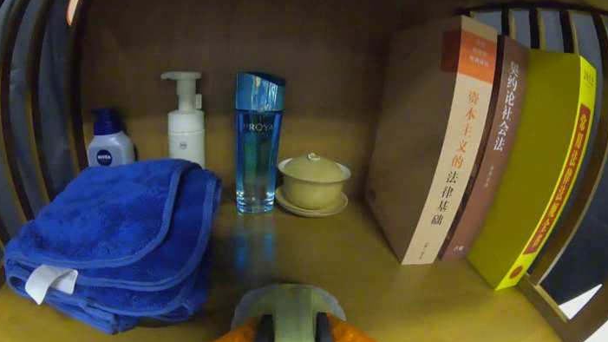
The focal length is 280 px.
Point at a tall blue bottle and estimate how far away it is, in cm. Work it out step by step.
Position in the image: (259, 142)
Opposite edges: (235, 143), (278, 143)
Span in pixels = 278 - 235 = 43 px
Real span ≈ 5.0 cm
Distance = focal length · real span / span in pixels = 280 · 5.0 / 43 = 32.6 cm
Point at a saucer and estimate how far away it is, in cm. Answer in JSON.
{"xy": [313, 213], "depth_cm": 33.7}
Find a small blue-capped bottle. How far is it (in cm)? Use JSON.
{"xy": [110, 142], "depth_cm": 29.4}
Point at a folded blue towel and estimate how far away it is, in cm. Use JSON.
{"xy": [117, 242], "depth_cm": 16.9}
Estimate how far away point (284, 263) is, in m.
0.269
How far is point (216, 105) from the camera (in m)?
0.333
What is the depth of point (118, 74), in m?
0.281
